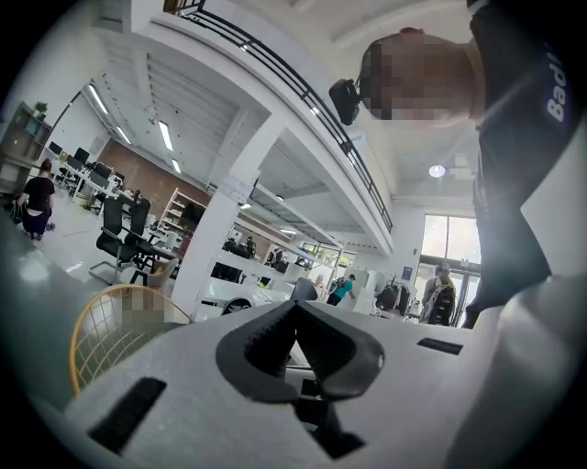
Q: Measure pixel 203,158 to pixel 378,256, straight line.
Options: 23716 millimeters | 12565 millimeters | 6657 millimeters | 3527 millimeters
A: 6657 millimeters
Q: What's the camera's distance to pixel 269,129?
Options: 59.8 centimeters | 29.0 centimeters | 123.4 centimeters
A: 123.4 centimeters
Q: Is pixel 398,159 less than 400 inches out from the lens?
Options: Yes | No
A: Yes
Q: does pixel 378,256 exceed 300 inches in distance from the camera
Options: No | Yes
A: No
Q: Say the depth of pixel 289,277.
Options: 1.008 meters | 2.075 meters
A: 2.075 meters
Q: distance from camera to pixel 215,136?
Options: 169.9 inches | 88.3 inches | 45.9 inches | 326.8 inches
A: 88.3 inches
